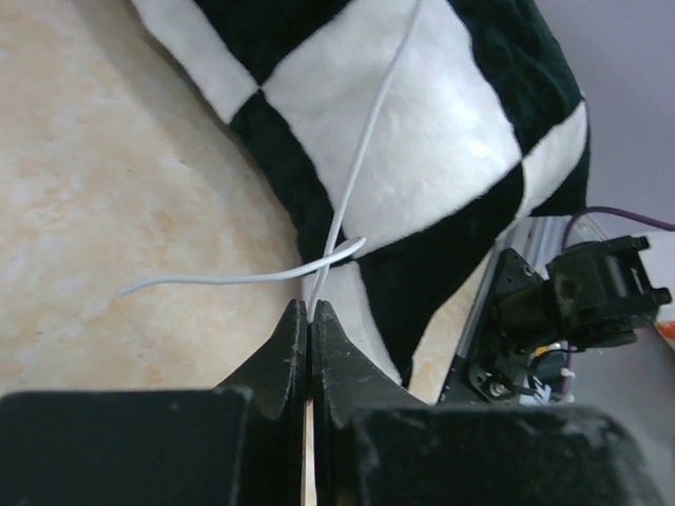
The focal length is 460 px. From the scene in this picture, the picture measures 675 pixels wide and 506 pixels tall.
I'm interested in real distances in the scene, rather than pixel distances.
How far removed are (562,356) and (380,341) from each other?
0.325 metres

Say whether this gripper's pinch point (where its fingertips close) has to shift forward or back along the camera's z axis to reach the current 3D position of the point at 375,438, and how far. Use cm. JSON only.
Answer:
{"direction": "back", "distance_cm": 11.3}

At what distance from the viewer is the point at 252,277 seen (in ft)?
1.151

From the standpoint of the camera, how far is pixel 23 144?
0.964 feet

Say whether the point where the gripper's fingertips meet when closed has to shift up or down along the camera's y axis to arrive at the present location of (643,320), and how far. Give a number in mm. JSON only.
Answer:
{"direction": "down", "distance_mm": 36}

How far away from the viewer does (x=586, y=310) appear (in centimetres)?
39.2

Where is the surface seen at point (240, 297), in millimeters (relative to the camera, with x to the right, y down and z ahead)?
(-74, 34, 344)

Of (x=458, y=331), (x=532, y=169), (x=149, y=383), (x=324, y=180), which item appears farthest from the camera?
(x=458, y=331)

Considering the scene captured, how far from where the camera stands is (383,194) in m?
0.296

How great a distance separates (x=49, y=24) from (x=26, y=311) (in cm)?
23.0

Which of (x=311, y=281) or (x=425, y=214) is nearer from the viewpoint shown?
(x=425, y=214)

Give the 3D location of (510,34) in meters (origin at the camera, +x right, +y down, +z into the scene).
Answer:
(0.124, -0.158, 0.334)

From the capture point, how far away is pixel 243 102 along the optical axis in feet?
1.099

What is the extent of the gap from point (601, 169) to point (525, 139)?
42.1 cm

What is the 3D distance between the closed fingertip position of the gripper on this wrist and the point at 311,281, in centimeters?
19.3

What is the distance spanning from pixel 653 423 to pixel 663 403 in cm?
5.1

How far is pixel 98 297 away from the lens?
0.937 ft

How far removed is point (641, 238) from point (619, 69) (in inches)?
12.39

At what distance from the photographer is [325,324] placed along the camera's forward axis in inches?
4.69

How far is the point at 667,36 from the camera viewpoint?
1.801 feet

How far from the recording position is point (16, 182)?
28.3 cm

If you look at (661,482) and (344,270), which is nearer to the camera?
(661,482)

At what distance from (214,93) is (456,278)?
0.742 ft

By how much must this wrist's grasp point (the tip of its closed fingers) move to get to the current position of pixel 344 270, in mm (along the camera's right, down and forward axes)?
(13, -7, 175)

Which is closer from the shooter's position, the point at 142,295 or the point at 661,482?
the point at 661,482

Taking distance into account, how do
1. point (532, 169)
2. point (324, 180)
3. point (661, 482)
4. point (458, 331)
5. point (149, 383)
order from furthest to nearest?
1. point (458, 331)
2. point (532, 169)
3. point (324, 180)
4. point (149, 383)
5. point (661, 482)

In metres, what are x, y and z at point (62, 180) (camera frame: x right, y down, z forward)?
(-0.189, -0.050, 0.300)
